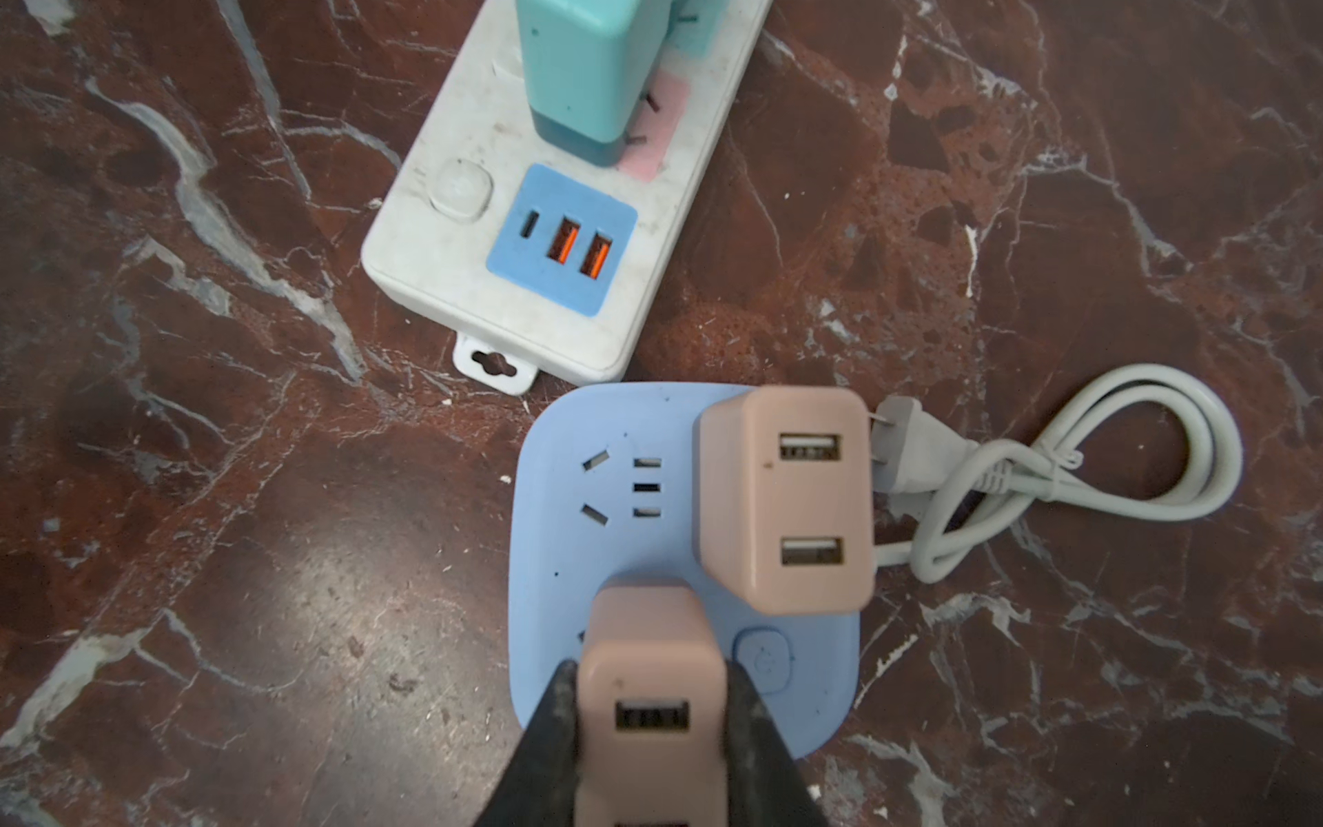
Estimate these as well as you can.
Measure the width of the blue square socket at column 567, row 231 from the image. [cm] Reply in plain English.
The blue square socket at column 567, row 231 is roughly 3 centimetres across.
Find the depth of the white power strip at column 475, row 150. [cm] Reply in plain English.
The depth at the white power strip at column 475, row 150 is 13 centimetres.
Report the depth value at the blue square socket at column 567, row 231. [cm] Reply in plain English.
The range from the camera to the blue square socket at column 567, row 231 is 14 centimetres.
